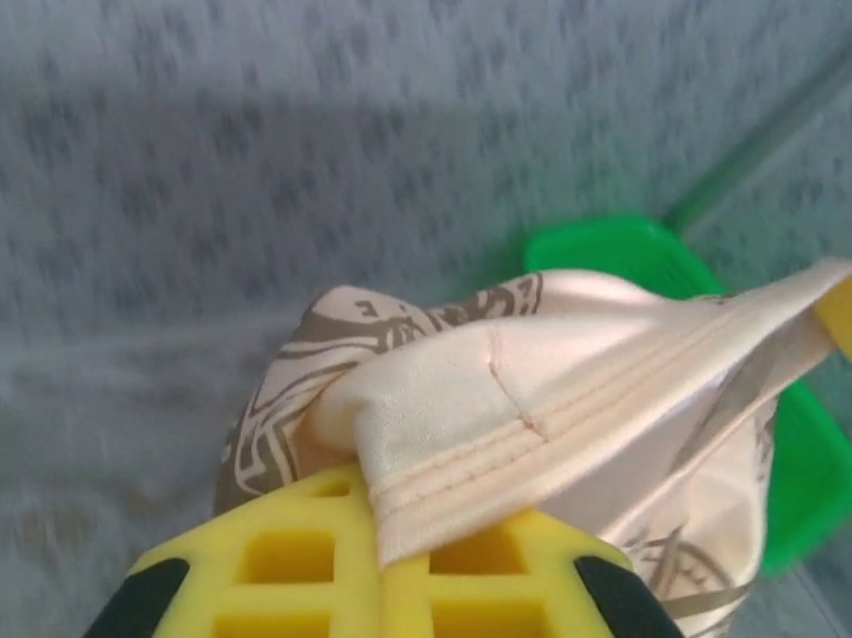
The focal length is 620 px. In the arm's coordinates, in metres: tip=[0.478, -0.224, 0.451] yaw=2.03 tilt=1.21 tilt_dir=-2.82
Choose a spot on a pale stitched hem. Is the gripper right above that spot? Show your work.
Pale stitched hem: at (549, 419)
Spot straight below the gripper: (377, 494)
Offset right in the image: about 0.016 m
Offset up in the image: about 0.003 m
Image right, in the arm's axes = (cos(yaw), sin(yaw)) = (cos(2.03), sin(2.03)) = (-0.443, 0.896)
Image up, in the arm's axes = (-sin(yaw), cos(yaw)) = (-0.896, -0.443)
Move = offset right * image right + offset up * image up = 0.016 * (-0.443, 0.896) + 0.003 * (-0.896, -0.443) = (-0.010, 0.013) m
New position = tip + move = (0.478, -0.224) + (-0.010, 0.013) = (0.468, -0.211) m
Length of the move = sqrt((-0.010)^2 + 0.013^2) = 0.016 m
Lined up (within 0.02 m)? 0.016 < 0.02, so yes
